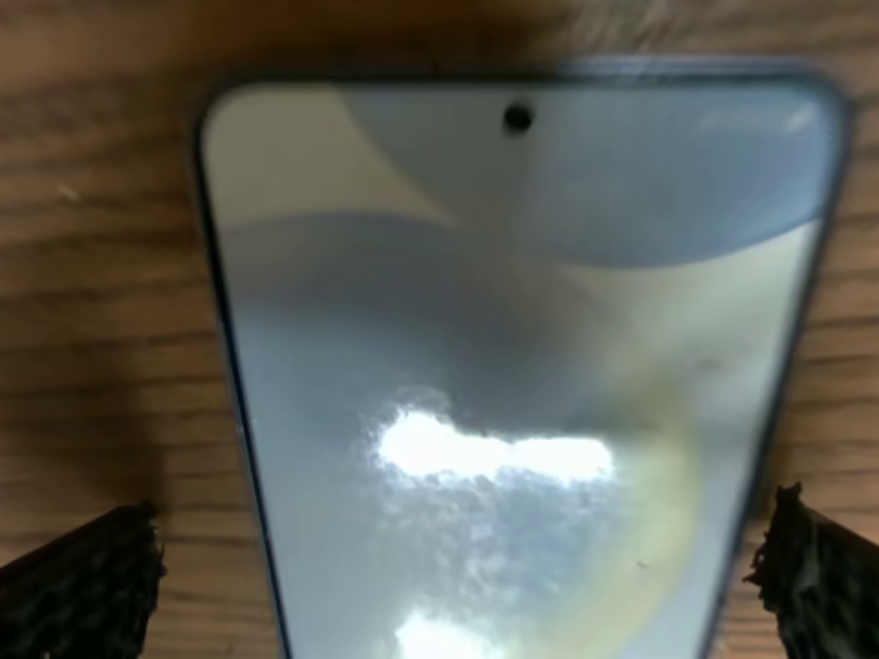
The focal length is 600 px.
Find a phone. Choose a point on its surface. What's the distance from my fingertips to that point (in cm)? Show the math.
Where the fingertips would meet: pixel (436, 541), depth ≈ 9.5 cm
Phone: pixel (511, 246), depth ≈ 7.7 cm
Forward = object depth - fingertip depth = 7.7 - 9.5 = -1.8 cm
Right of the fingertips ≈ 1.0 cm
Down from the fingertips ≈ -4.5 cm
Straight-line distance = √(forward² + right² + down²) = √((-1.8)² + 1.0² + (-4.5)²) = 4.9 cm
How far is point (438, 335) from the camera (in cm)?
8.3
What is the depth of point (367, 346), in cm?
8.4
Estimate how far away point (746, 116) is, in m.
0.07
